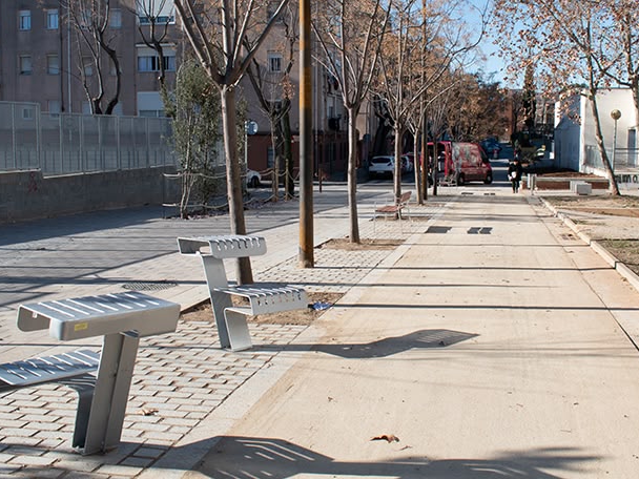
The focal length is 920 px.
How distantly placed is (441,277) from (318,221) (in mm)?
11730

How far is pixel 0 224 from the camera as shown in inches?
785

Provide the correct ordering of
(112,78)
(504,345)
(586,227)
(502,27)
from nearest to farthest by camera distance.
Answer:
(504,345) < (586,227) < (502,27) < (112,78)

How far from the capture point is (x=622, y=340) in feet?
27.4

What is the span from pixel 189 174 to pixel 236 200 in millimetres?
14792

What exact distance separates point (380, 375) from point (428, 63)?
2304 centimetres

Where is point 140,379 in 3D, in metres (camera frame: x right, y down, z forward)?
(-1.32, 1.03, 6.77)

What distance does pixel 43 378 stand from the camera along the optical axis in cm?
494

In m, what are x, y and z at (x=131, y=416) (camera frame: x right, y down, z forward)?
(-1.20, 1.13, 5.86)

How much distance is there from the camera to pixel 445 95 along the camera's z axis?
4168cm

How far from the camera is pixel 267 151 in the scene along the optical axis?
178ft

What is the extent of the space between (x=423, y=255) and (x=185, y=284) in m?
4.92

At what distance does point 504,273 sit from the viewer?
13.1 m

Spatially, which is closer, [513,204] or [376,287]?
[376,287]

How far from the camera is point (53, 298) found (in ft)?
34.4

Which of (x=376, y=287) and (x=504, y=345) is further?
(x=376, y=287)

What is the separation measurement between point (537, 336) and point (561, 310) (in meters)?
1.58

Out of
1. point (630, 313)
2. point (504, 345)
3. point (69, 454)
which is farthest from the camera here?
point (630, 313)

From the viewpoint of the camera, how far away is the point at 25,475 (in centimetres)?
475

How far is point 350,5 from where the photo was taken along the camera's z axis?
21.1 m

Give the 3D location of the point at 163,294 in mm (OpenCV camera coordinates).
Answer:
(-1877, 664, 11048)

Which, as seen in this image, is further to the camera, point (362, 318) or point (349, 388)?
point (362, 318)

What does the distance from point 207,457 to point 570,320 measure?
210 inches
